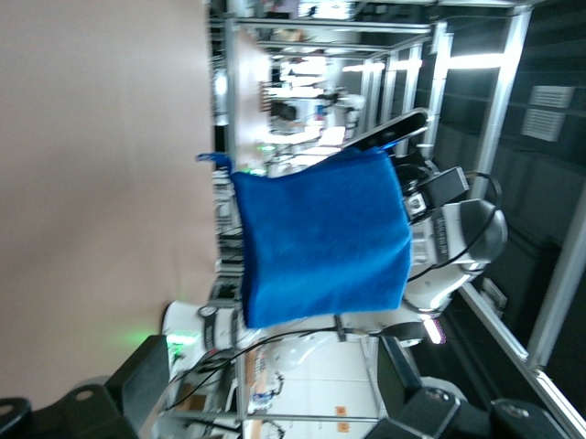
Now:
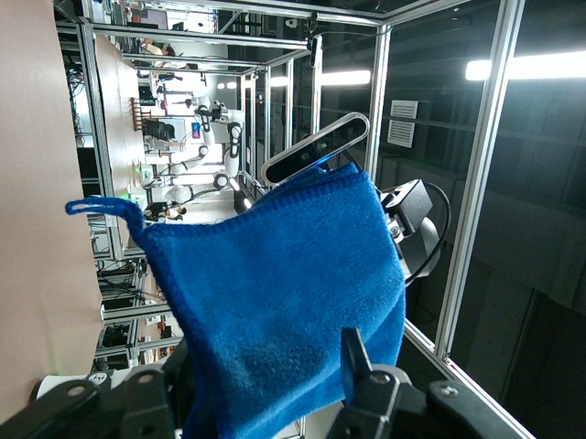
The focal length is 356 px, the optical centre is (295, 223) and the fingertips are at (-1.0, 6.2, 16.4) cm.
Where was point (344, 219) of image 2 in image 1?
[364, 185]
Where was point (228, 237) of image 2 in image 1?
[282, 185]
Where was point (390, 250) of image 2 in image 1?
[399, 212]
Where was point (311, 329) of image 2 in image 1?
[321, 246]
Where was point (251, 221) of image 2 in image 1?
[298, 178]
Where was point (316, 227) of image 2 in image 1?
[343, 188]
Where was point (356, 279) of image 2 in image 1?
[365, 226]
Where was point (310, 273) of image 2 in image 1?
[332, 216]
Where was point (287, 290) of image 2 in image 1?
[313, 222]
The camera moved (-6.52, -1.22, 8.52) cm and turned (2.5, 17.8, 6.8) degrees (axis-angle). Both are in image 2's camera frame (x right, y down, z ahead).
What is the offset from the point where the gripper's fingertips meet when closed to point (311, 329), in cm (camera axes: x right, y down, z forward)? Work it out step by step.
Match in image 1: (321, 246)
Lens distortion: small
With the camera's turn undone = (321, 246) rotated by (-2.5, -17.8, -6.8) degrees = (212, 266)
Disparity in x = 212 − 311 = -99 px
Pixels from centre = 212 − 295 = -83 px
Depth = (focal length × move right − pixels from centre × move ahead) ÷ disparity = (356 × (-6.52) − (-83) × 8.52) ÷ (-99) = (-2321.12 − (-707.16)) ÷ (-99) = -1613.96 ÷ (-99) = 16.3 cm
Right of the camera = (x − centre x) × depth ÷ focal length = (311 − 295) × 16.3 ÷ 356 = 0.7 cm
Down from the camera = (y − centre y) × depth ÷ focal length = (329 − 223) × 16.3 ÷ 356 = 4.9 cm
Offset = (right, down, depth) − fingertips = (0.7, 4.9, 16.3) − (-1.0, 6.2, 16.4) = (1.7, -1.3, -0.1) cm
Between the fingers? maybe
